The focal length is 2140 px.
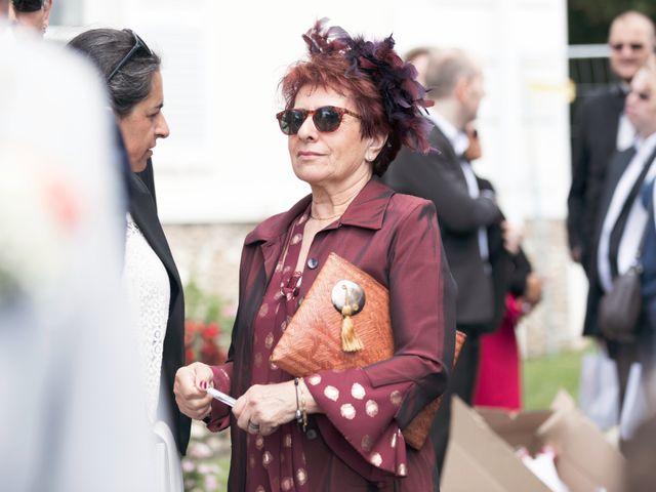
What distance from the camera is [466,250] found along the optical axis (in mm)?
9617

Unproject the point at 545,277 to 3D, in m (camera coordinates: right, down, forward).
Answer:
(2.07, 0.30, 20.34)

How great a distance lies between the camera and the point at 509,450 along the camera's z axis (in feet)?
25.2

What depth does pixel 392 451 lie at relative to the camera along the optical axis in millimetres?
4809

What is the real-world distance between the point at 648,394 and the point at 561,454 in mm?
670

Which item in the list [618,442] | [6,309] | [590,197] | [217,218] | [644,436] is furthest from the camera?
[217,218]

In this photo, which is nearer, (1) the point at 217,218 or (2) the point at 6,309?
(2) the point at 6,309

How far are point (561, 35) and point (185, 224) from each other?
505 cm

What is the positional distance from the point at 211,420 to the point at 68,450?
2913 mm

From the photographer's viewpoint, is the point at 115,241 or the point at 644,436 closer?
the point at 115,241

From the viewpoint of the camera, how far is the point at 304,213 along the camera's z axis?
5423 millimetres

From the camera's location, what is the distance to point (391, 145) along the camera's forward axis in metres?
5.36

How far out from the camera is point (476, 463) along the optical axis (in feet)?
26.1

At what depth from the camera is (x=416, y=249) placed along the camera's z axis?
4.97 metres

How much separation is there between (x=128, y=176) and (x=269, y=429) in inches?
80.6

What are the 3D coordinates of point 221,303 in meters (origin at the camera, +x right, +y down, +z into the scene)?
(-0.67, 0.37, 13.59)

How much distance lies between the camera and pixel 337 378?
474 centimetres

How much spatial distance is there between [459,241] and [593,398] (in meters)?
3.00

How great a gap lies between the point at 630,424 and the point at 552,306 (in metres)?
11.4

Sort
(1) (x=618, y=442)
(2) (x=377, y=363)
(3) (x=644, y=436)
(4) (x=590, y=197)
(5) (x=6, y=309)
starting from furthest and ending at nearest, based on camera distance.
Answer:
(4) (x=590, y=197)
(1) (x=618, y=442)
(3) (x=644, y=436)
(2) (x=377, y=363)
(5) (x=6, y=309)

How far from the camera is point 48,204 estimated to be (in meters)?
2.39

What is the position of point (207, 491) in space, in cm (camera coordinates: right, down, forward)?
(-54, 110, 957)

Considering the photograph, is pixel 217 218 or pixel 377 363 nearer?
pixel 377 363
